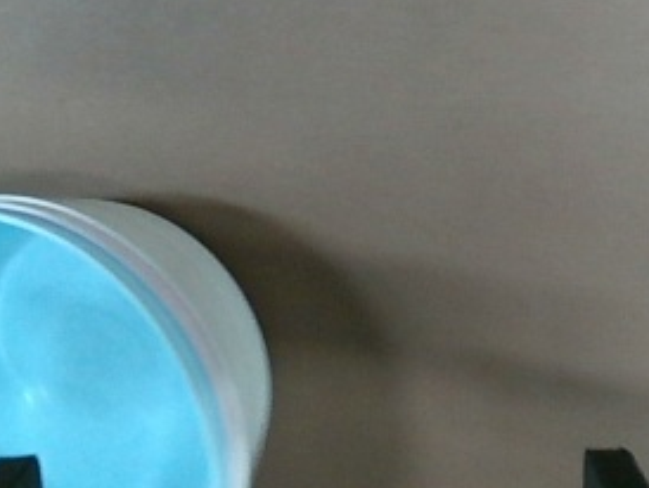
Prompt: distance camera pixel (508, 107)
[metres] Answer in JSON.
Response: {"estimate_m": 0.223}

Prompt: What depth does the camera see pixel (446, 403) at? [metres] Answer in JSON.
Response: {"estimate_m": 0.248}

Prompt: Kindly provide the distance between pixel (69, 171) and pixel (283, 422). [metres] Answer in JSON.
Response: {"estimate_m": 0.093}

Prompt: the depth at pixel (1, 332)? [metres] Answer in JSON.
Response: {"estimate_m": 0.270}

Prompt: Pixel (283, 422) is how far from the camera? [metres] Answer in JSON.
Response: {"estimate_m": 0.264}

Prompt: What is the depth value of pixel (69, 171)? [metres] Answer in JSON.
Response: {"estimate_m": 0.265}

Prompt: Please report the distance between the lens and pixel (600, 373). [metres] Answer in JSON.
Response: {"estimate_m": 0.233}

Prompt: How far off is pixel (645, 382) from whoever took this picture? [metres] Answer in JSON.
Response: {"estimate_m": 0.230}

